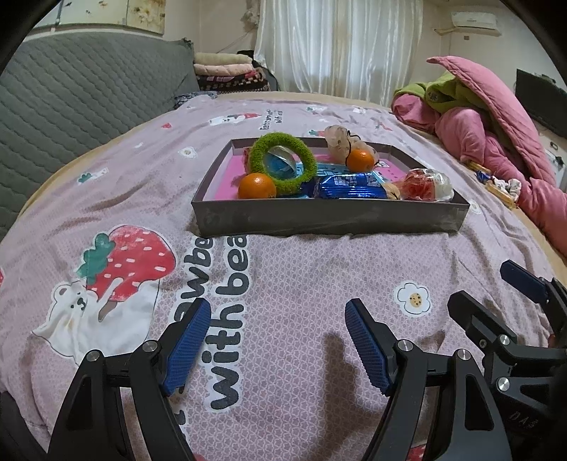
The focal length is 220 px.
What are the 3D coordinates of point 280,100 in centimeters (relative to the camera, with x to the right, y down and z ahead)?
(0.0, -62.7, 81.5)

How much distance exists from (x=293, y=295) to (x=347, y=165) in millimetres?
217

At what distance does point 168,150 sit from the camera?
0.36 metres

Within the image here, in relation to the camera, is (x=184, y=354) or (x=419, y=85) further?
(x=419, y=85)

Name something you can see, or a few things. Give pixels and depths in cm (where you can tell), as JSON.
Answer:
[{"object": "blue snack packet", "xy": [350, 186], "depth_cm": 17.6}, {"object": "patterned bedspread", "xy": [283, 284], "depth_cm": 15.7}, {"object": "small cloth pouch", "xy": [338, 138], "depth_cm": 29.0}, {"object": "shallow grey tray", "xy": [329, 222], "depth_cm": 18.9}, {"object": "green fuzzy ring", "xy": [283, 161]}]

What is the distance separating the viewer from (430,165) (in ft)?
1.25

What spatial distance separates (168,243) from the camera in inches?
6.74

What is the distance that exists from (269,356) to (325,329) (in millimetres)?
40

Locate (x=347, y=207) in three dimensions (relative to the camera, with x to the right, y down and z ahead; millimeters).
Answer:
(57, -30, 180)

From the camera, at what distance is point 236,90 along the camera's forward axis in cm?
154.0

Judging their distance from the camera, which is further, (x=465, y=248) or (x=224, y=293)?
(x=465, y=248)

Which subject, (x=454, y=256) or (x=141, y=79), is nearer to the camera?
(x=454, y=256)

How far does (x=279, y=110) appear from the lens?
65.9cm

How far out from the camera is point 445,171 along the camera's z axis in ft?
1.19

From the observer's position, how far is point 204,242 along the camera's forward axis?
0.594ft

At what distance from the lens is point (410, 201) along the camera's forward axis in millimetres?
177

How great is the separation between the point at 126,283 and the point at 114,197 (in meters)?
0.18

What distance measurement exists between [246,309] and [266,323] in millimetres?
17
